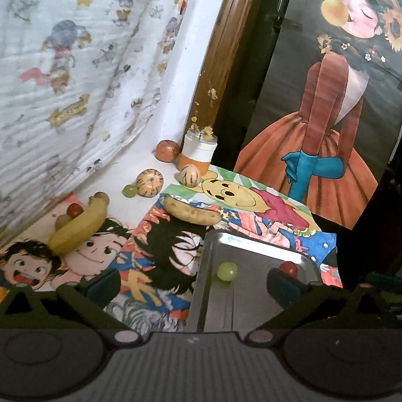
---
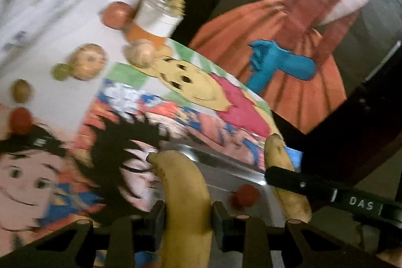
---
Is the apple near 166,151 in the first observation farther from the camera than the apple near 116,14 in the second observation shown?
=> Yes
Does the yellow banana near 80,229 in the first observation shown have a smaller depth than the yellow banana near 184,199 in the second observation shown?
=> No
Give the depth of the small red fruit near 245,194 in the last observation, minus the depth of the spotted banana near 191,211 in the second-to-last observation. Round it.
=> -8 centimetres
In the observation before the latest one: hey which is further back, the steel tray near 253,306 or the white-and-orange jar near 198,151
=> The white-and-orange jar
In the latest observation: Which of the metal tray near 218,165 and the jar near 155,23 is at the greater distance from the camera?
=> The jar
